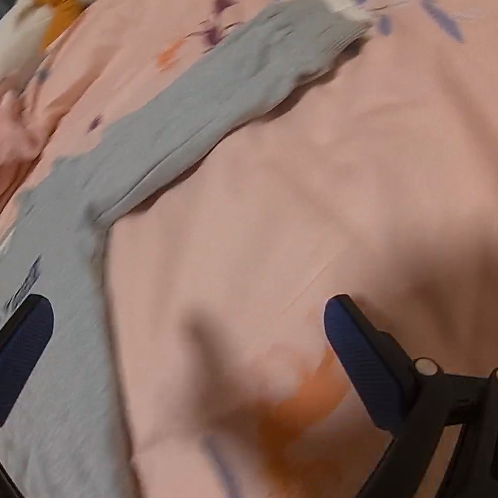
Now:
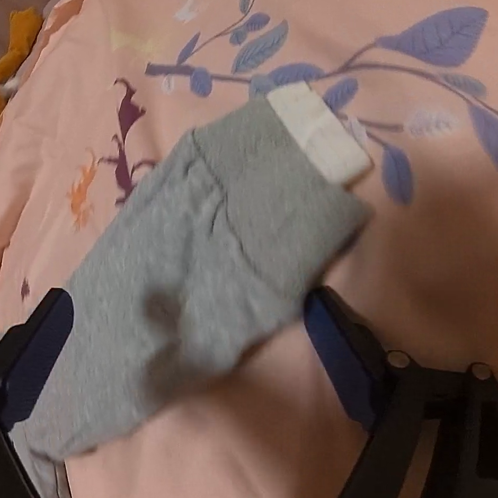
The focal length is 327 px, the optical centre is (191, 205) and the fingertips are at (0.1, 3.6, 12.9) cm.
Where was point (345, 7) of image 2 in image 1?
out of view
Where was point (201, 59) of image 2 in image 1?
out of view
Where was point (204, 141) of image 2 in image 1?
[280, 11]
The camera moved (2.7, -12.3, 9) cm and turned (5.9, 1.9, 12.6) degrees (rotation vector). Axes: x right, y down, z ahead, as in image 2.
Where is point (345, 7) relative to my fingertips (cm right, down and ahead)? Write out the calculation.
Match in image 1: out of view, so can't triangulate
Estimated depth ≈ 14.2 cm
Right of the camera ≈ 8.6 cm
Down from the camera ≈ -11.0 cm
Offset = (right, down, depth) - fingertips = (8.6, -11.0, 14.2) - (0.1, 3.6, 12.9) = (8.5, -14.6, 1.3) cm
If I closed now, would that point be between the fingertips? no
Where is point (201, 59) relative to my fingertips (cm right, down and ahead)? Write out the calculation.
Match in image 1: out of view, so can't triangulate
Estimated depth ≈ 23.1 cm
Right of the camera ≈ 0.7 cm
Down from the camera ≈ -11.1 cm
Offset = (right, down, depth) - fingertips = (0.7, -11.1, 23.1) - (0.1, 3.6, 12.9) = (0.6, -14.7, 10.2) cm
If I closed now, would that point be between the fingertips? no
